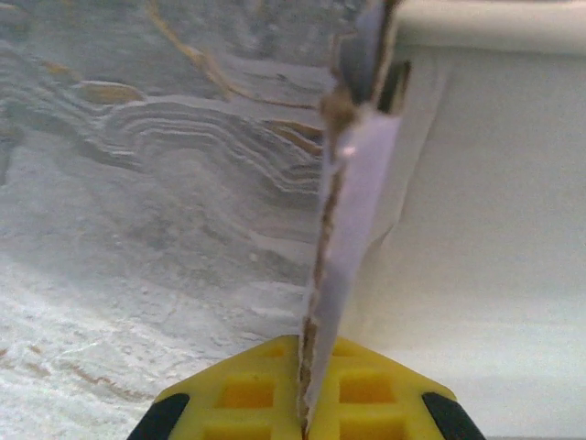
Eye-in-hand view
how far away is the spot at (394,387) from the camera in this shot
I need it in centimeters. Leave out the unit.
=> 6.4
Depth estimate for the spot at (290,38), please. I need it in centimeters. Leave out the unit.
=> 8.2
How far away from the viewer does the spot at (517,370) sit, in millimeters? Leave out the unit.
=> 130
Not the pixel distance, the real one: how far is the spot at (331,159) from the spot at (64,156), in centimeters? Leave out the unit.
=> 7.1
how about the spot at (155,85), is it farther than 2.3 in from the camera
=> yes
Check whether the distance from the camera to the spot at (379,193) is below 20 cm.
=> yes
